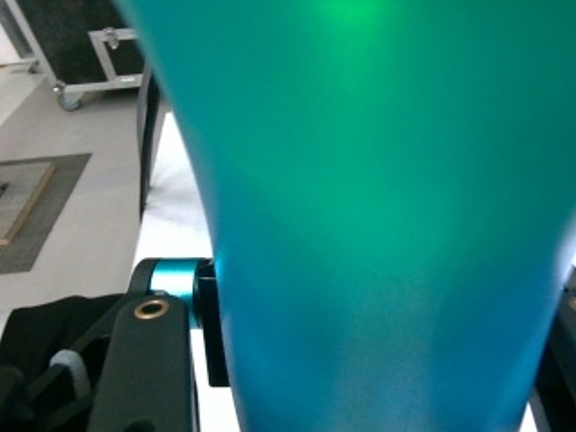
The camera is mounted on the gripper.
Please give distance of pixel (x=261, y=335) from pixel (x=152, y=207). In cm, please. Just about 30.2 centimetres.
If you measured straight from pixel (x=71, y=256) to the bottle seen at (x=391, y=207) with a ruler, what would you get in cm? That's roughly 133.3 centimetres.
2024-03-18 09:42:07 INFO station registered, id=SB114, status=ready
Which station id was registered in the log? SB114
between pixel (x=62, y=177) and the bottle seen at (x=391, y=207) which is further from camera Pixel (x=62, y=177) is further.
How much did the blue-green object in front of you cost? I can't tell from the photo.
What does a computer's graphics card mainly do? It renders the images and video that are shown on the screen.
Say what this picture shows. A large, smooth blue-green object fills most of the view, with black gripper parts at the lower edges and a grey floor behind.
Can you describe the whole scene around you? A smooth object that shades from green to blue is very close to the camera, between the black parts of my gripper. Behind it are a white surface and a grey floor with a dark mat on it. At the top left there is a dark case or cart with a metal frame and a wheel.
